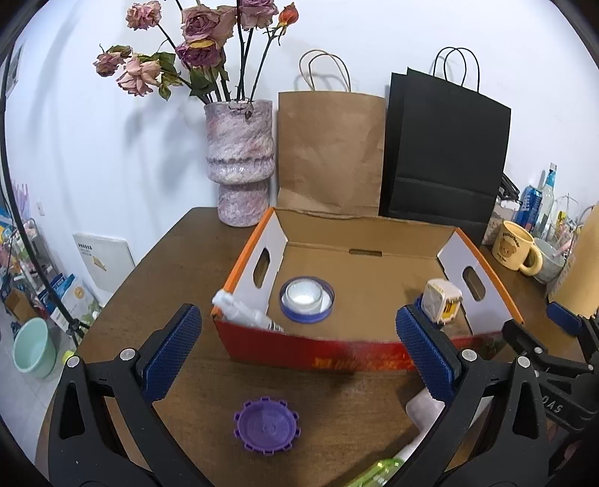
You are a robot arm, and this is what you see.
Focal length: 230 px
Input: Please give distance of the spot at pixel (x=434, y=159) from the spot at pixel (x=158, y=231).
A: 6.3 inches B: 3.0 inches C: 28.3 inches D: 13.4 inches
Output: C
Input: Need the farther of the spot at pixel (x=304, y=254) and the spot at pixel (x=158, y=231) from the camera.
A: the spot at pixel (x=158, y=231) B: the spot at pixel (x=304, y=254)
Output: A
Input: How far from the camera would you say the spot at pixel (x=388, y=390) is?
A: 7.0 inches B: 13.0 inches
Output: A
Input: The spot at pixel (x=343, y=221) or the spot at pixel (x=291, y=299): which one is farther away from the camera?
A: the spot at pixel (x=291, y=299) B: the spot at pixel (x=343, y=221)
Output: B
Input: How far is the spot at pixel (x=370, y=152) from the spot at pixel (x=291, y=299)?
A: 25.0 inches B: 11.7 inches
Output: B
